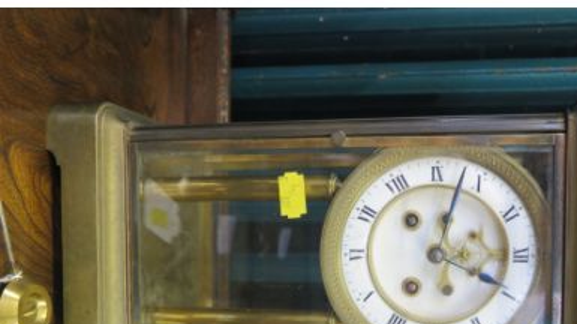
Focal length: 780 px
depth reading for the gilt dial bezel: 44.9 cm.
